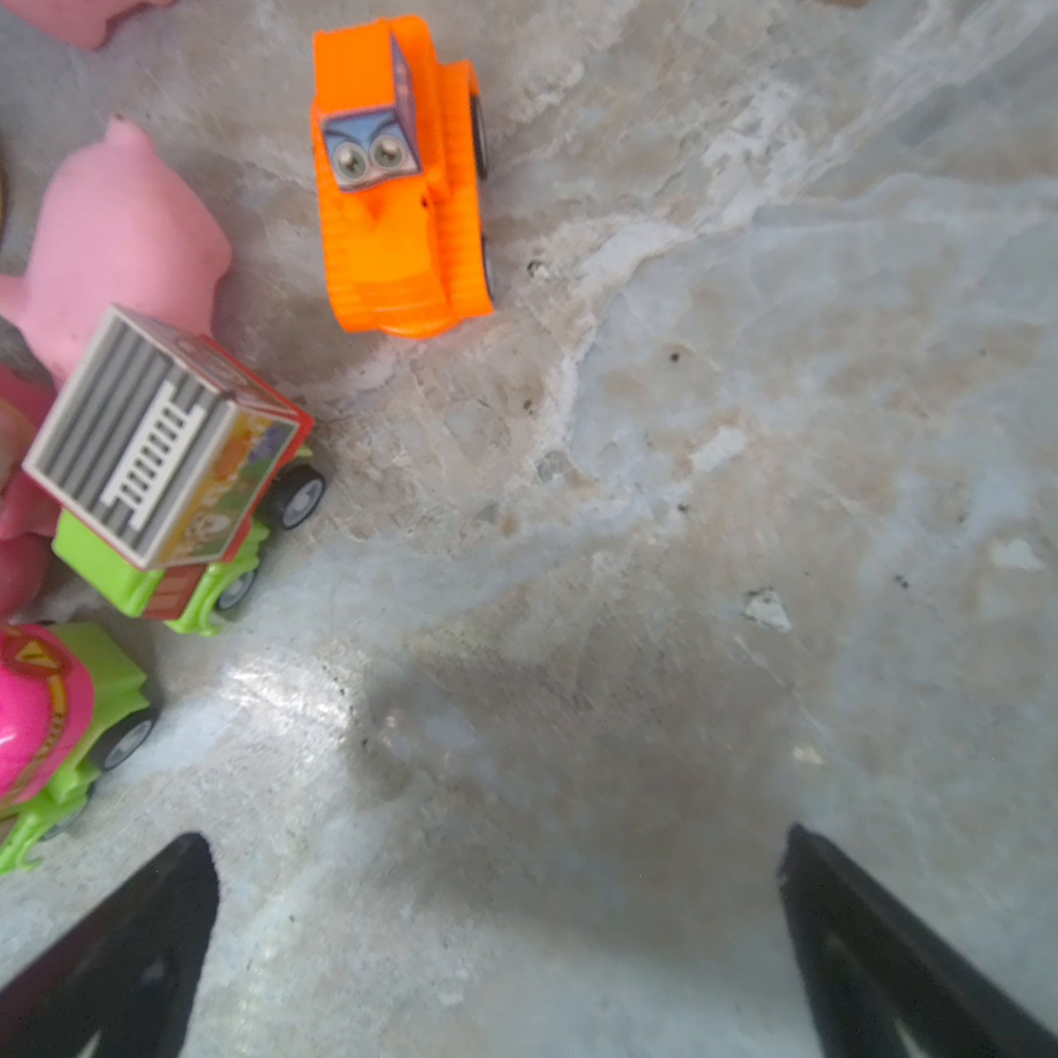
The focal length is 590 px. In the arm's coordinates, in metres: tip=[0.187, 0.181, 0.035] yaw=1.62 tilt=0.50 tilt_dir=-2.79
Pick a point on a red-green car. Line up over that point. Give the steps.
Red-green car: at (176, 469)
Spot straight below the gripper: (515, 797)
Gap right in the picture: about -0.045 m
Gap up in the picture: about 0.058 m
Picture right, in the arm's axes = (cos(yaw), sin(yaw)) = (cos(1.62), sin(1.62)) = (-0.049, 0.999)
Picture up, in the arm's axes = (-sin(yaw), cos(yaw)) = (-0.999, -0.049)
Move = gap right * picture right + gap up * picture up = -0.045 * (-0.049, 0.999) + 0.058 * (-0.999, -0.049) = (-0.056, -0.048) m
Goal = tip + move = (0.187, 0.181) + (-0.056, -0.048) = (0.131, 0.133) m
Length of the move = sqrt((-0.056)^2 + (-0.048)^2) = 0.074 m
Lined up before moving (within 0.02 m)? 0.074 >= 0.02, so no
